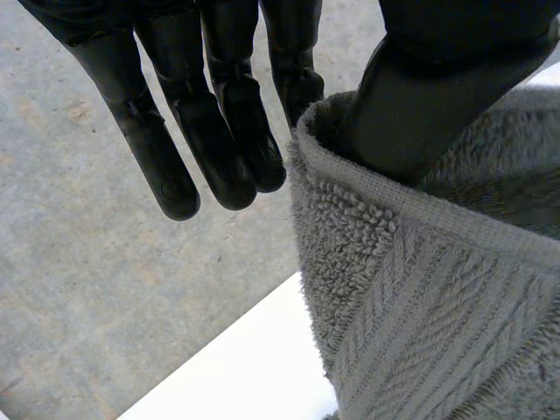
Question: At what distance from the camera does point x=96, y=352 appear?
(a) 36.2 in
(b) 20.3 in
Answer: b

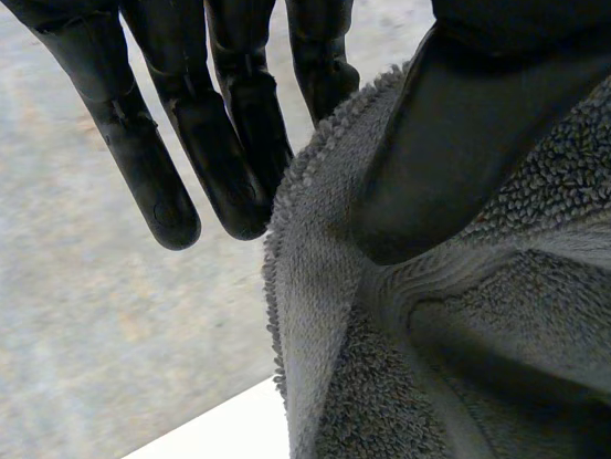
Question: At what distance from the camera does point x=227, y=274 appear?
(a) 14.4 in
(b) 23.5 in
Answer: b

